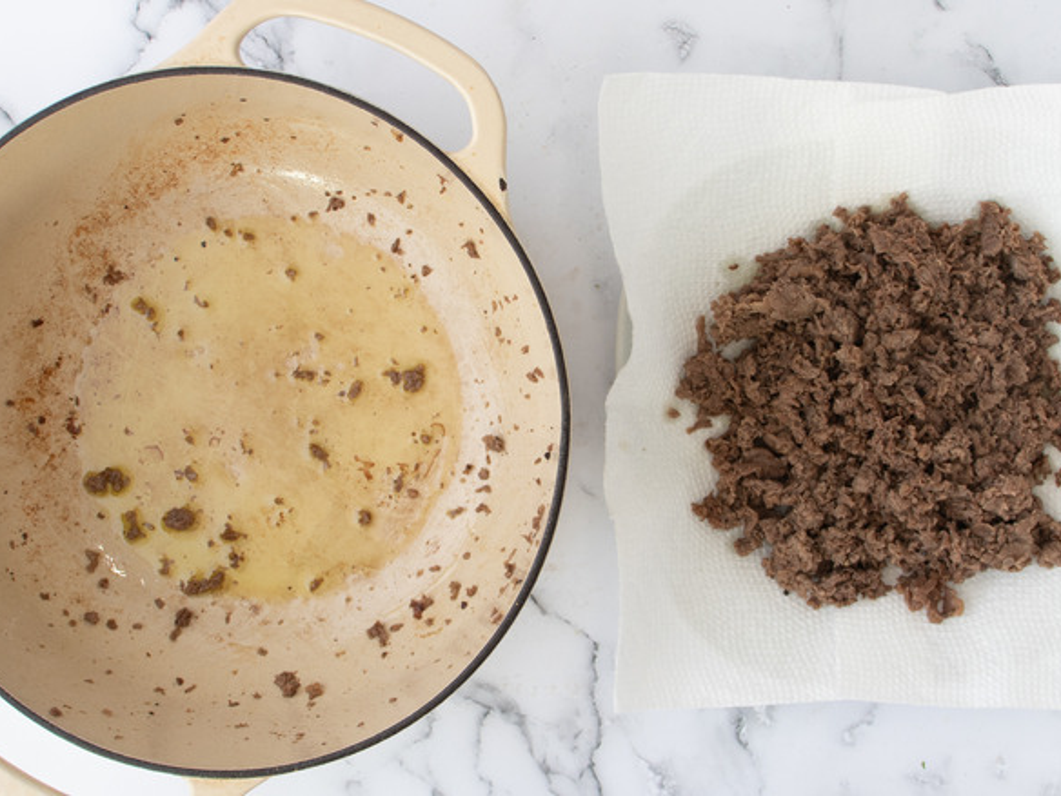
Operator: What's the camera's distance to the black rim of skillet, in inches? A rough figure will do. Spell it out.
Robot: Nineteen inches.
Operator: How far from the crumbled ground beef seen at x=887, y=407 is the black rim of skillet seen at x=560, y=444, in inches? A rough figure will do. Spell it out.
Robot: Six inches.
